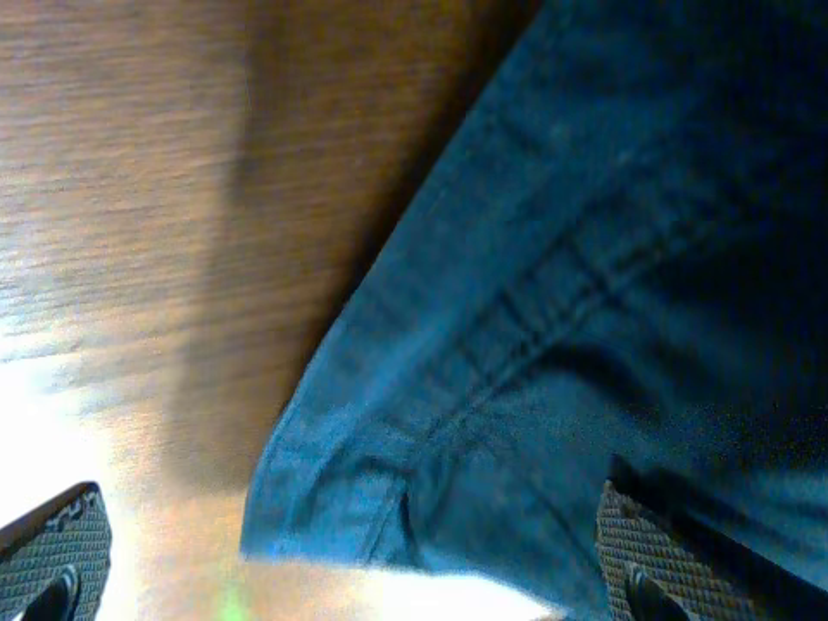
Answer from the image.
(1) If the end effector should aim straight at the navy cloth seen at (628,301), what in-plane move is needed? Measure in mm.
Solution: 66 mm to the right, then 15 mm up
(2) For this image, determine the depth of the navy cloth. Measure in mm.
Solution: approximately 136 mm
